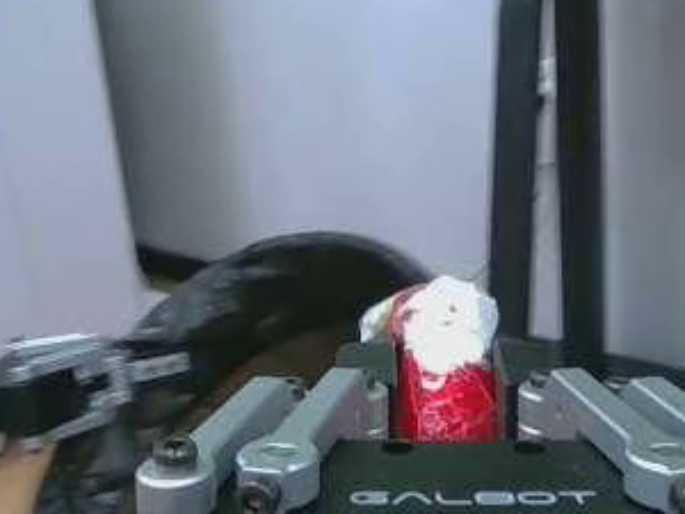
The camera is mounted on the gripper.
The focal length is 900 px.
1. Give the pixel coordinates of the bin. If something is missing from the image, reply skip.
(250, 288)
